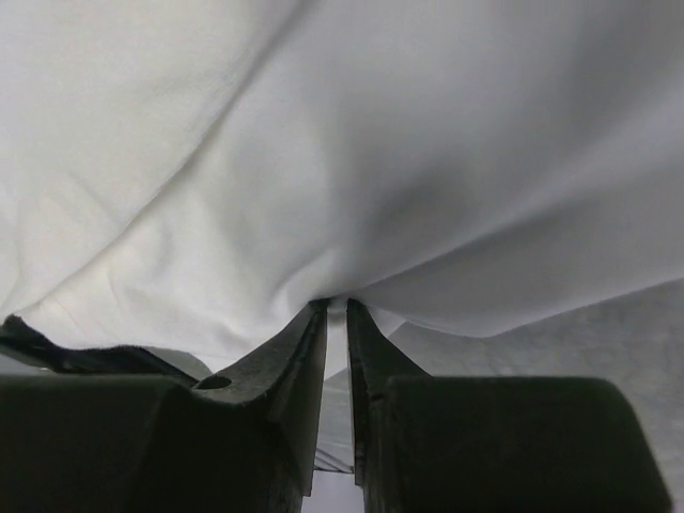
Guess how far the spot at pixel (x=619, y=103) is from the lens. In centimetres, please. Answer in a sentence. From where the picture was taken, the spot at pixel (x=619, y=103) is about 8.0 cm away.
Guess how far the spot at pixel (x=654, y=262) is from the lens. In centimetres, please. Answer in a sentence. From where the picture was taken, the spot at pixel (x=654, y=262) is about 10.8 cm away.
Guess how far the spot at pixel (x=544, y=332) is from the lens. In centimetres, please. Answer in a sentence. From where the picture was taken, the spot at pixel (x=544, y=332) is about 14.7 cm away.
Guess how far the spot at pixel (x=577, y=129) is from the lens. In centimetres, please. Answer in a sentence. From where the picture was taken, the spot at pixel (x=577, y=129) is about 8.7 cm away.
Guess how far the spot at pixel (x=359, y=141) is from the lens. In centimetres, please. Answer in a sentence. From where the picture was taken, the spot at pixel (x=359, y=141) is about 10.0 cm away.
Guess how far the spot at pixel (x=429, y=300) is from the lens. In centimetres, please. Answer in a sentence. From where the picture was taken, the spot at pixel (x=429, y=300) is about 14.5 cm away.
